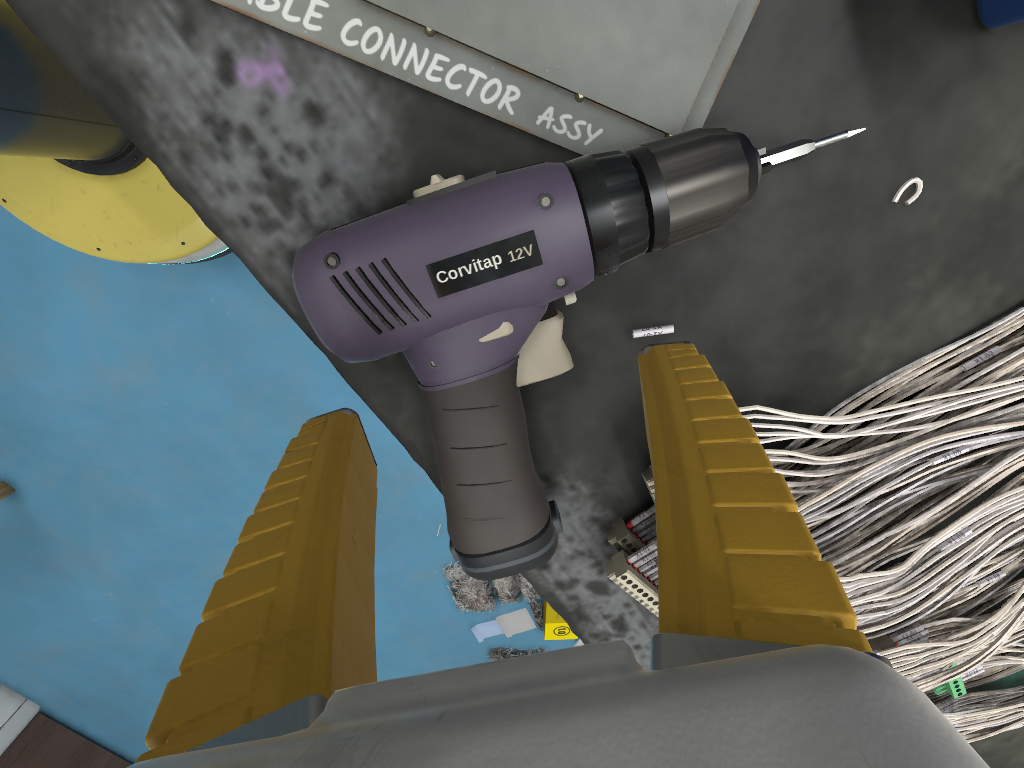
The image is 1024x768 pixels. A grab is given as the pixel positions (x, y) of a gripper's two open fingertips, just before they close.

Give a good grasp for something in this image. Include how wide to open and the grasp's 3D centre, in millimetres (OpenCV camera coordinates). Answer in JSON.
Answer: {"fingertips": [[421, 415], [581, 346]], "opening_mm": 90, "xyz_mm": [-7, -1, 230]}

